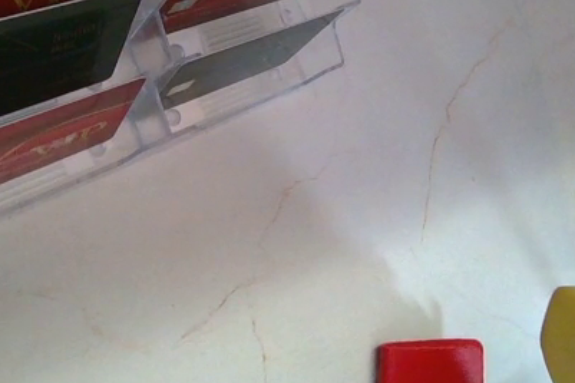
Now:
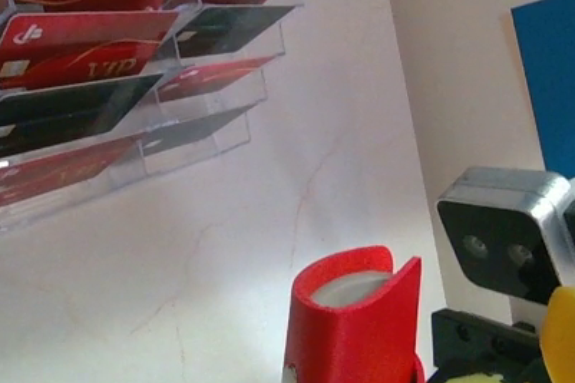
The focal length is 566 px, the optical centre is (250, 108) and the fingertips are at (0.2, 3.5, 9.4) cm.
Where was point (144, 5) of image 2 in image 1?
out of view
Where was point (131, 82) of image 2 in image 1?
[99, 6]
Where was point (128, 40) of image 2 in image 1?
out of view
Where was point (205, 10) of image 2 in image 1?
out of view
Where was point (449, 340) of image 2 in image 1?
out of view
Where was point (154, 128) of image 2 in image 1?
[167, 68]
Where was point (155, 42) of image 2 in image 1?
out of view
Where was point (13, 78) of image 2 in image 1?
out of view
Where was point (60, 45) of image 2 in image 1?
out of view
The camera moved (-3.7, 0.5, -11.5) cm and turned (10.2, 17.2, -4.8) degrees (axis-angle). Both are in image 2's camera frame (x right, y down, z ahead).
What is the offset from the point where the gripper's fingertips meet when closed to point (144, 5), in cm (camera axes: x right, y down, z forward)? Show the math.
Match in image 1: out of view, so can't triangulate
Estimated depth ≈ 25.6 cm
Right of the camera = (x - centre x) * depth / focal length = (144 - 250) * 25.6 / 566 = -4.8 cm
Down from the camera = (y - centre y) * depth / focal length = (5 - 108) * 25.6 / 566 = -4.7 cm
From the fingertips = (right, down, depth) - fingertips = (-4.8, -4.7, 25.6) - (0.2, 3.5, 9.4) = (-5.0, -8.2, 16.2) cm
Would closing now pinch that exact spot? no
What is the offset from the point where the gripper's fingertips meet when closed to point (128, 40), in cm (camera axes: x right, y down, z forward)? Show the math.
Match in image 1: out of view, so can't triangulate
Estimated depth ≈ 24.8 cm
Right of the camera = (x - centre x) * depth / focal length = (128 - 250) * 24.8 / 566 = -5.3 cm
Down from the camera = (y - centre y) * depth / focal length = (40 - 108) * 24.8 / 566 = -3.0 cm
From the fingertips = (right, down, depth) - fingertips = (-5.3, -3.0, 24.8) - (0.2, 3.5, 9.4) = (-5.5, -6.5, 15.4) cm
Would closing now pinch that exact spot? no
